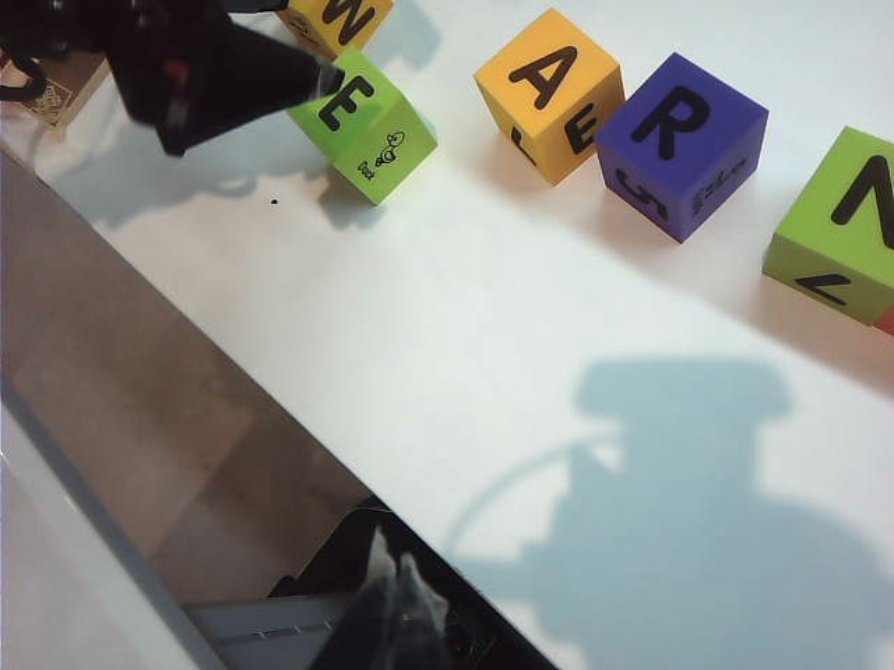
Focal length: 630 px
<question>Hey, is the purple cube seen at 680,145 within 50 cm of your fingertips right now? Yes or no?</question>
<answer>yes</answer>
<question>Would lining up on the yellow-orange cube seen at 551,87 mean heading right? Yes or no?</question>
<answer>yes</answer>
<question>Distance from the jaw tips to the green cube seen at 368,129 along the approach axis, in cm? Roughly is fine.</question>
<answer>27 cm</answer>
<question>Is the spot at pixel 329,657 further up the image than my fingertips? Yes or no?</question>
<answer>no</answer>
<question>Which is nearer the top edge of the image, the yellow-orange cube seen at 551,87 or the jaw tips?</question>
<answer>the yellow-orange cube seen at 551,87</answer>
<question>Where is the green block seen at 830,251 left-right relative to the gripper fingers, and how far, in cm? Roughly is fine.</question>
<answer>right by 15 cm</answer>
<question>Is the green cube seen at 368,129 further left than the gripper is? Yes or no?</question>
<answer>yes</answer>
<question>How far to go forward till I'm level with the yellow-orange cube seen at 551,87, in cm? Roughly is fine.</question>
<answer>25 cm</answer>
